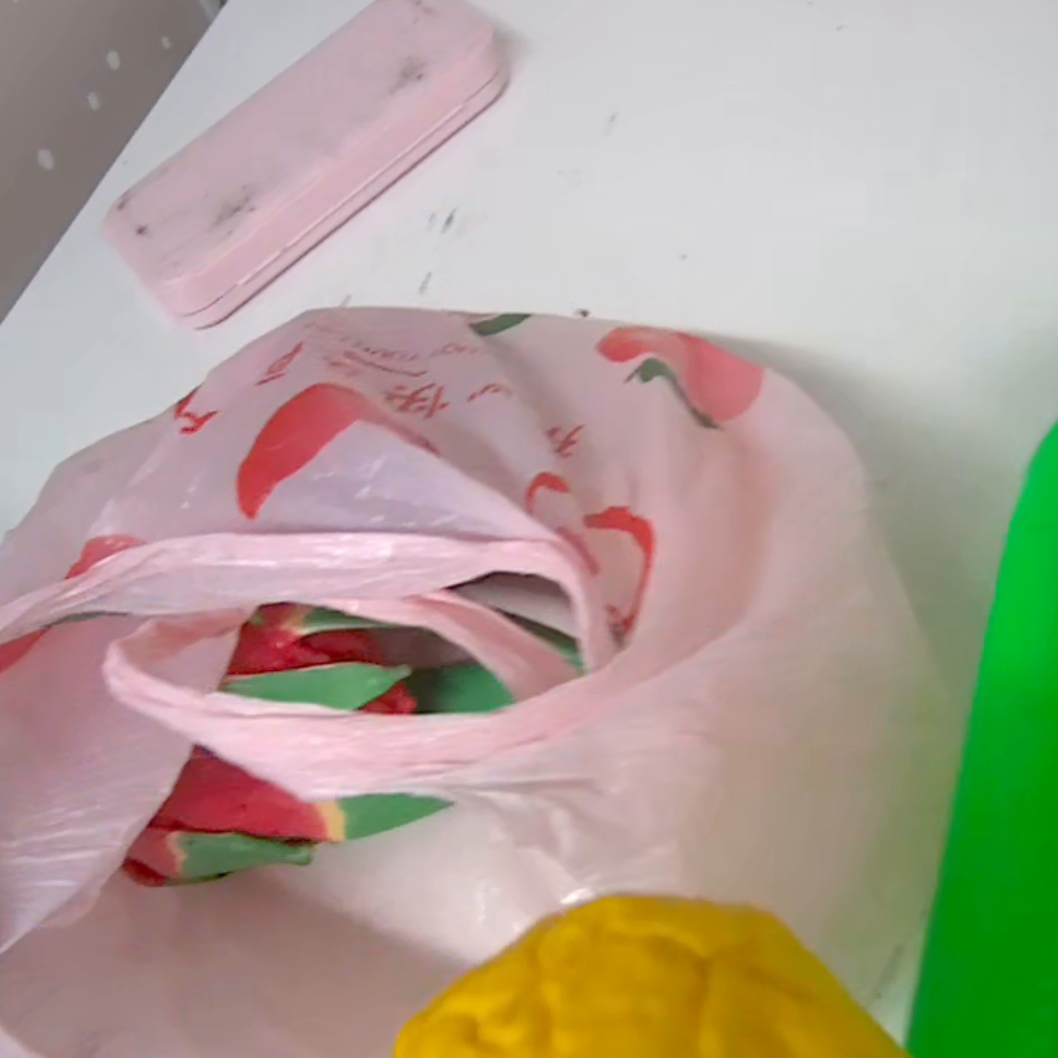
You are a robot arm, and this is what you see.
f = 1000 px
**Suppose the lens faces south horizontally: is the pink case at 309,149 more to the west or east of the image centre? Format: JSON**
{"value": "east"}

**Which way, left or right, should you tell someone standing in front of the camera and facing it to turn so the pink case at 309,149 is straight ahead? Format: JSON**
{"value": "right"}

